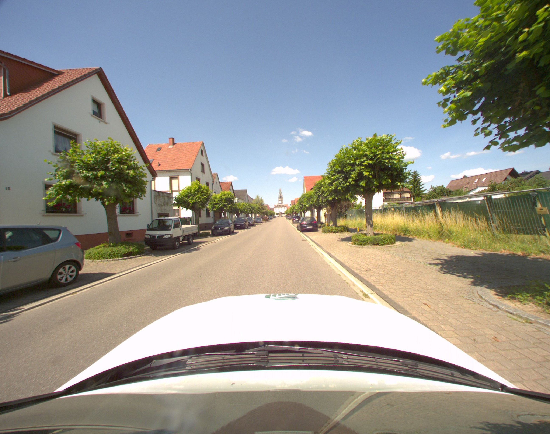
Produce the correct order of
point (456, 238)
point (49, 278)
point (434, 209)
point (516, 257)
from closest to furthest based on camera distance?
point (49, 278) < point (516, 257) < point (456, 238) < point (434, 209)

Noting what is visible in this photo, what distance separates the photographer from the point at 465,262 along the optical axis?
568 cm

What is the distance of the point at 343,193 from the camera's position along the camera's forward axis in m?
10.2

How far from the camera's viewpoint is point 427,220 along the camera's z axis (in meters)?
10.4

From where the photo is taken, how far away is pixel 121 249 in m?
8.68

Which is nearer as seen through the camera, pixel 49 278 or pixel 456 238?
pixel 49 278

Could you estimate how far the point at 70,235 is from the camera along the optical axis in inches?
217

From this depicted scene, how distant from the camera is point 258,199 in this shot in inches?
2471

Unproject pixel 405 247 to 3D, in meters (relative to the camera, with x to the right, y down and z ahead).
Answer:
(5.15, 1.28, 8.39)

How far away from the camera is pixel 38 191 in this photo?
9056 mm

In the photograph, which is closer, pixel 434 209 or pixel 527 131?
pixel 527 131

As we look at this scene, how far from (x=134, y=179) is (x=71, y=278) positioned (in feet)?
15.0

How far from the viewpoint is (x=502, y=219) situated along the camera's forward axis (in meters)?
7.38

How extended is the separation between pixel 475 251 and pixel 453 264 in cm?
215

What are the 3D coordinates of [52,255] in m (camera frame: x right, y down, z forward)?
(-5.38, 0.92, 4.89)

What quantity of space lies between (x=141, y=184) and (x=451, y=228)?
13.6m

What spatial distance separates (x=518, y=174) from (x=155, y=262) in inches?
2836

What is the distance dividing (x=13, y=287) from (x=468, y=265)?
10.4 m

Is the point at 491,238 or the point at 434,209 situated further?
the point at 434,209

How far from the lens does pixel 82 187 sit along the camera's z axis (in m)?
7.87

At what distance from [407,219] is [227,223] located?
15301mm

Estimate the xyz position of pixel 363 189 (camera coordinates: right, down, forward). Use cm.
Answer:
(393, -121, 952)

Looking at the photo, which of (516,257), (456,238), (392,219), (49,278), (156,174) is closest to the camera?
(49,278)
